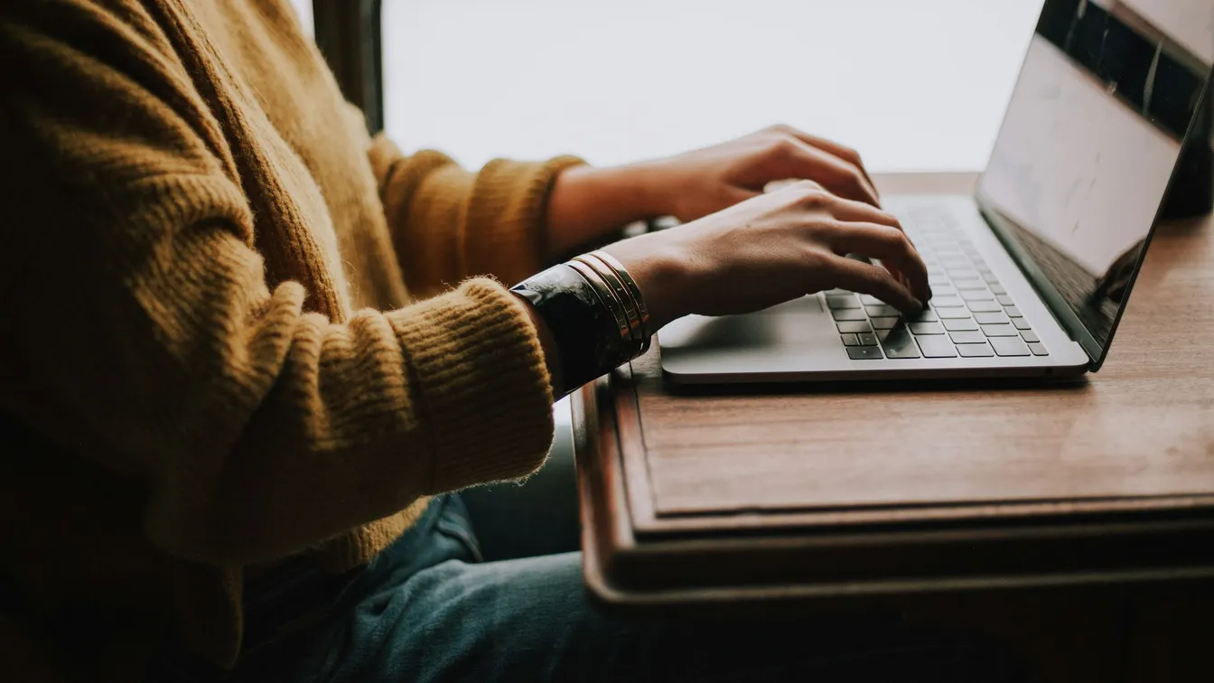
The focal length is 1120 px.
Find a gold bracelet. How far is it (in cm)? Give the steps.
Position in the image: (631, 291)
Opposite edges: (606, 252), (649, 349)
Size in the image = √((649 − 606)² + (349 − 252)²) = 106 px
Actual size ≈ 5.3 cm
Depth = focal length × actual size ÷ size in the image = 1120 × 5.3 ÷ 106 = 56.0 cm
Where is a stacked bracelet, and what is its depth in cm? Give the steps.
Position in the image: (590, 313)
Opposite edges: (557, 266), (623, 362)
Size in the image = √((623 − 557)² + (362 − 266)²) = 116 px
Actual size ≈ 5.6 cm
Depth = focal length × actual size ÷ size in the image = 1120 × 5.6 ÷ 116 = 54.1 cm
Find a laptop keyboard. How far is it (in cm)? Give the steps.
Position in the image: (947, 313)
Opposite edges: (828, 308), (1015, 303)
Size in the image = √((1015 − 828)² + (308 − 303)²) = 187 px
Actual size ≈ 10.0 cm
Depth = focal length × actual size ÷ size in the image = 1120 × 10.0 ÷ 187 = 59.9 cm
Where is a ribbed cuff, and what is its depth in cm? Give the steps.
Position in the image: (479, 383)
Opposite edges: (459, 288), (500, 478)
Size in the image = √((500 − 459)² + (478 − 288)²) = 194 px
Actual size ≈ 8.8 cm
Depth = focal length × actual size ÷ size in the image = 1120 × 8.8 ÷ 194 = 50.8 cm
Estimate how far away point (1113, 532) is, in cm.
47.8
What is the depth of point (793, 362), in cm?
55.7
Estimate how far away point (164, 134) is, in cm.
47.7
